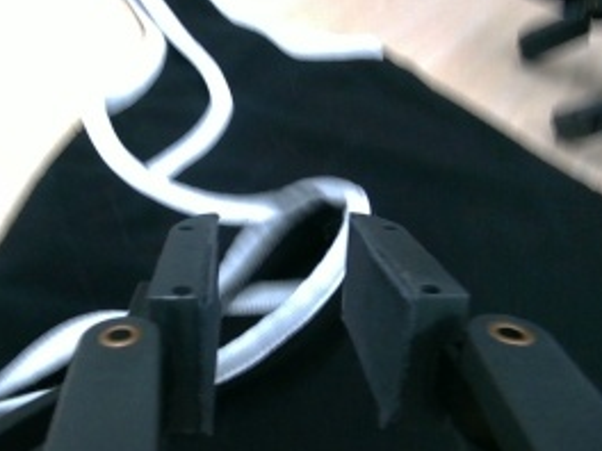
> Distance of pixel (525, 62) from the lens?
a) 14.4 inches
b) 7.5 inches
a
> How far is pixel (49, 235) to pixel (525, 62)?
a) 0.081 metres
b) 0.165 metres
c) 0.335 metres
c
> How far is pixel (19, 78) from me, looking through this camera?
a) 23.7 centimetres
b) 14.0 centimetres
a
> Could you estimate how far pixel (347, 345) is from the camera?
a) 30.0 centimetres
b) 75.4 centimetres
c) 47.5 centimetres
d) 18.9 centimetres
d
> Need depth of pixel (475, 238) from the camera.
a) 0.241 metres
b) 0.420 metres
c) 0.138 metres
a
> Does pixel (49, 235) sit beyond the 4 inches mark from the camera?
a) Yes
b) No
a
